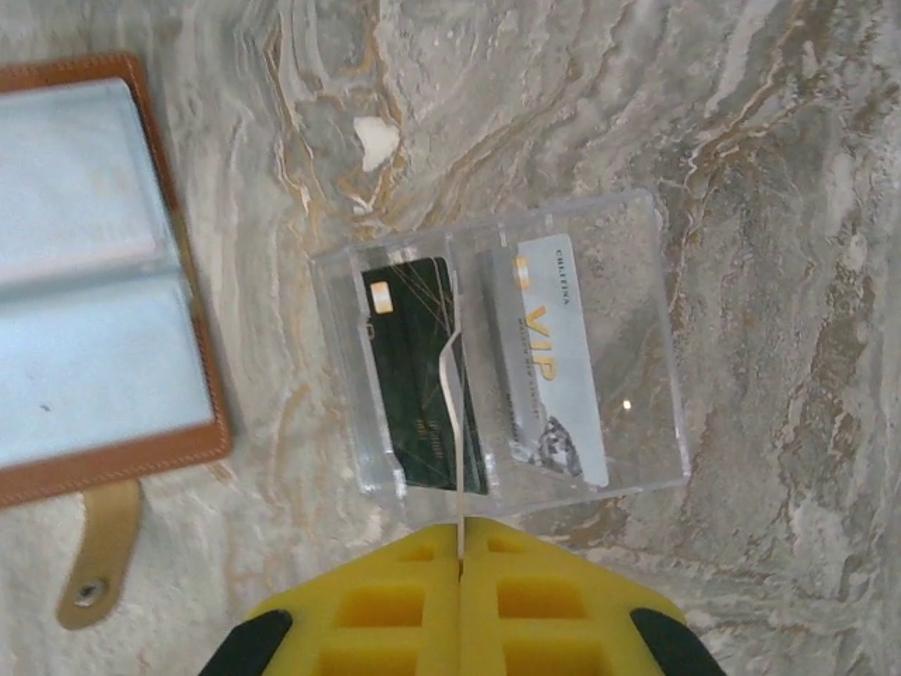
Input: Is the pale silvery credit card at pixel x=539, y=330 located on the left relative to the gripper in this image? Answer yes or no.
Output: No
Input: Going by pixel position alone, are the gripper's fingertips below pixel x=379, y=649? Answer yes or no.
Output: No
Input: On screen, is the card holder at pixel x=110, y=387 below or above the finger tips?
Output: Above
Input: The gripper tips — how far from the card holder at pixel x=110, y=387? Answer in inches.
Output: 6.9 inches
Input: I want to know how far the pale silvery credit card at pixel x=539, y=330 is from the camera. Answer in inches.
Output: 7.4 inches
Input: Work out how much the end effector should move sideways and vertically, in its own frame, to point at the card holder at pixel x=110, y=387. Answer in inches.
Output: 5.2 inches left; 1.3 inches down
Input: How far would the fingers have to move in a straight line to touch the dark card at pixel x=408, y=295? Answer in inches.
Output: 4.5 inches
